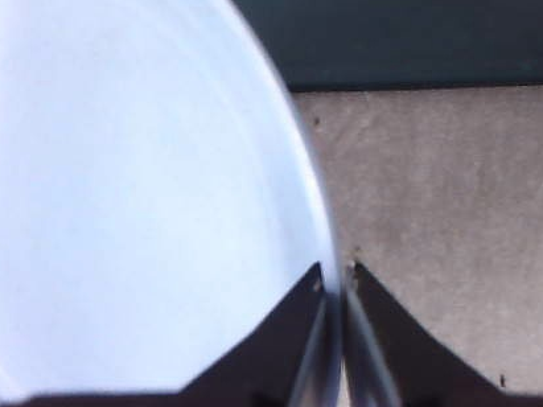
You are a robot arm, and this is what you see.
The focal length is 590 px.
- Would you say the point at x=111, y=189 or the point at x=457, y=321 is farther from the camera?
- The point at x=457, y=321
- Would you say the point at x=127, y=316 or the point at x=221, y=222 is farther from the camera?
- The point at x=127, y=316
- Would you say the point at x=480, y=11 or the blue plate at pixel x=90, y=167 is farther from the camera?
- The point at x=480, y=11
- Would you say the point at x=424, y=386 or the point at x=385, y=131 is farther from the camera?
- The point at x=385, y=131
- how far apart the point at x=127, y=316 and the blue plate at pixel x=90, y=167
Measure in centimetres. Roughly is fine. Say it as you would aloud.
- Five centimetres
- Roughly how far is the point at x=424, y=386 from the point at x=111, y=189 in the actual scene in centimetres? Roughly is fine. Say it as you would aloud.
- Twelve centimetres
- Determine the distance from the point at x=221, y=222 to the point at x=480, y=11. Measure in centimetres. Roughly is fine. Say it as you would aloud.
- Twenty-two centimetres
